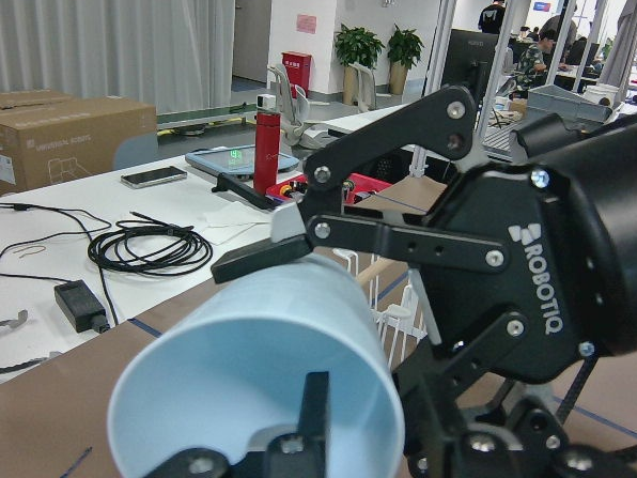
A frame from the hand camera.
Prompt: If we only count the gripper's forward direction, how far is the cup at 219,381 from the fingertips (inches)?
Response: 1.5 inches.

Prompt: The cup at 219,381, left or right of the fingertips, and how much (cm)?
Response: Left: 6.3 centimetres.

